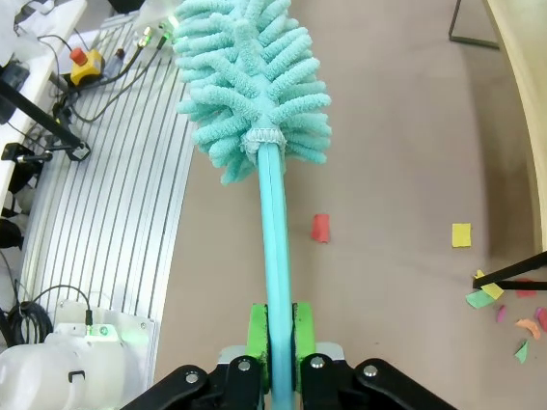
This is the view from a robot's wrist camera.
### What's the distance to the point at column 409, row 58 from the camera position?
470 mm

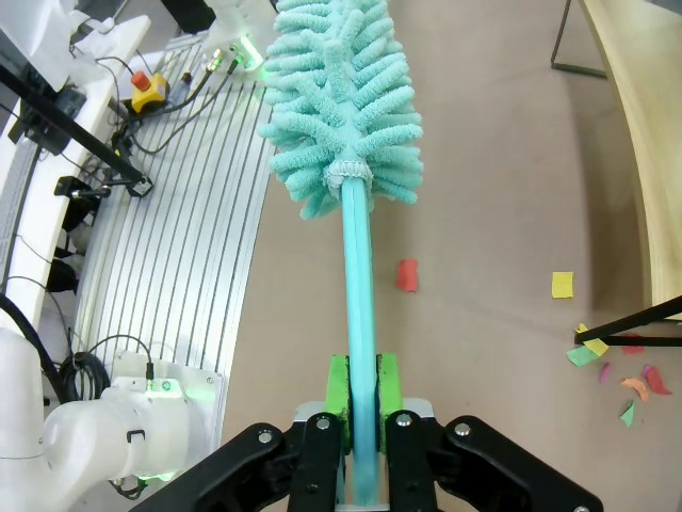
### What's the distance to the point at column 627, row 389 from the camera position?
309 mm

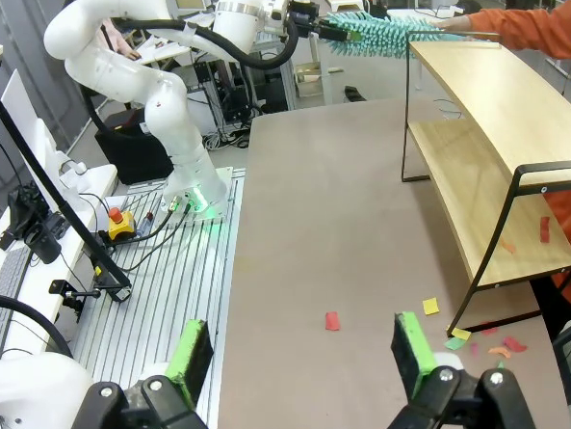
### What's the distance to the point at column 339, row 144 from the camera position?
924 mm

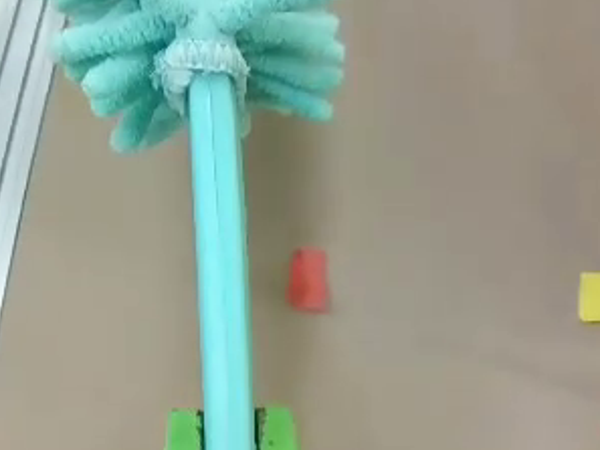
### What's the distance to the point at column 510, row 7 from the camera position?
473 mm

